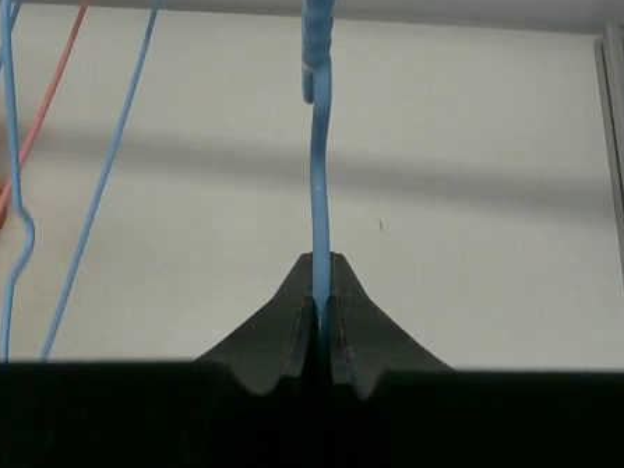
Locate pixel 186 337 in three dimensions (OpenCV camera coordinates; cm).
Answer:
(-12.9, 10.5, 56.8)

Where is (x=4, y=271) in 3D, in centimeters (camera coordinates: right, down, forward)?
(-34.3, 4.2, 61.5)

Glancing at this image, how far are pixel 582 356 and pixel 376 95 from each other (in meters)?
0.37

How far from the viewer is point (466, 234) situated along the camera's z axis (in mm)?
582

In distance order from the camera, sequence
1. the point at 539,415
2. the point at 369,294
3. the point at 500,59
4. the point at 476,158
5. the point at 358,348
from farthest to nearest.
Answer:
1. the point at 500,59
2. the point at 476,158
3. the point at 369,294
4. the point at 358,348
5. the point at 539,415

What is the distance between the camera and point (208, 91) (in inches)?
26.94

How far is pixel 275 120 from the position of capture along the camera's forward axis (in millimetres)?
658

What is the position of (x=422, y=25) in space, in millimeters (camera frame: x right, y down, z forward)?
(145, -272, 694)

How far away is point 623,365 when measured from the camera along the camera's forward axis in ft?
1.70

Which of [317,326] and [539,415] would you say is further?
[317,326]

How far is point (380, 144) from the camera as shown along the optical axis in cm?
63.3

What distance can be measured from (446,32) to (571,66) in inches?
6.32

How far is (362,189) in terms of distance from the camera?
61.4cm

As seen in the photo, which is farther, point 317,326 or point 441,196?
point 441,196

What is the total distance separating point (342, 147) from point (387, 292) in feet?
0.60

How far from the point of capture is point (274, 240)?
0.60 meters

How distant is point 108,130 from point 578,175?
1.839 ft

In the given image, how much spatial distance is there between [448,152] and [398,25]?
20.1 cm

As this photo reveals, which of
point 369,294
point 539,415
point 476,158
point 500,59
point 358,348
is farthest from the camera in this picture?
point 500,59

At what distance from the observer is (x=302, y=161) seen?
0.63 m

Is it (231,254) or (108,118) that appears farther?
(108,118)

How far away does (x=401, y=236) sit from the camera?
58.8cm

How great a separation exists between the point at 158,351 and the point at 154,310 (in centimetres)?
4.3
